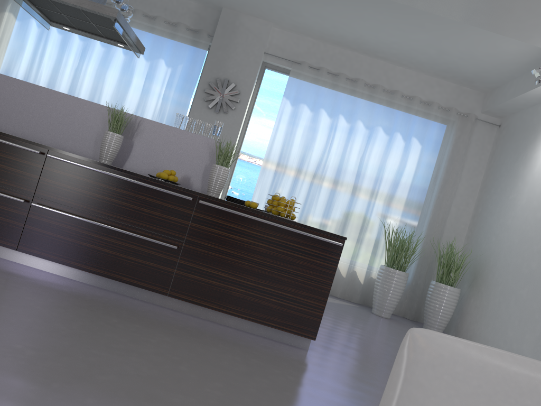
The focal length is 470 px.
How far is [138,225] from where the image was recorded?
3.29 meters

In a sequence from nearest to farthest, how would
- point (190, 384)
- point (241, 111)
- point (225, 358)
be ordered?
point (190, 384), point (225, 358), point (241, 111)

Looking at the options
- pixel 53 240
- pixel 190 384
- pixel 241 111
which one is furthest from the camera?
pixel 241 111

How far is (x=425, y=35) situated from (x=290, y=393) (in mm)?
4834

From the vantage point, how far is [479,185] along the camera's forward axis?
6892 millimetres

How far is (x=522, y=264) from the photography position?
526 centimetres

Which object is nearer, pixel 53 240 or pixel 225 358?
pixel 225 358

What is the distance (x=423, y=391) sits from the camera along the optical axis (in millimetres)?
264

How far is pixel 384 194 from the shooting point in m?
6.75

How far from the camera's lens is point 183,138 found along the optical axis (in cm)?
378

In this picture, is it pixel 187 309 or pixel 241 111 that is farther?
pixel 241 111

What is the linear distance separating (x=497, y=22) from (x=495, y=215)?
8.89 feet

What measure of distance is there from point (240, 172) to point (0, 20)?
404 cm

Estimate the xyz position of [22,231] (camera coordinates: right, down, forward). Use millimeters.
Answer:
(-1736, 201, 3278)

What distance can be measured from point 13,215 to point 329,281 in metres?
2.26

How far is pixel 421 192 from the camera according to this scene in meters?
6.81

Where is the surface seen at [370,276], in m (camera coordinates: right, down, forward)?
(1.45, 1.06, 6.77)

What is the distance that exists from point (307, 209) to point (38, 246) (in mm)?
4099

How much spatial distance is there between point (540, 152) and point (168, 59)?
5024 mm

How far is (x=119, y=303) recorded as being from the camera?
3.09 metres

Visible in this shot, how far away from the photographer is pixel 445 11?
449 centimetres

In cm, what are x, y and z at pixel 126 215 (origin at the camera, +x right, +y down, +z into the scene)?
(-101, 9, 329)

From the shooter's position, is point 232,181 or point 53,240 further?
point 232,181
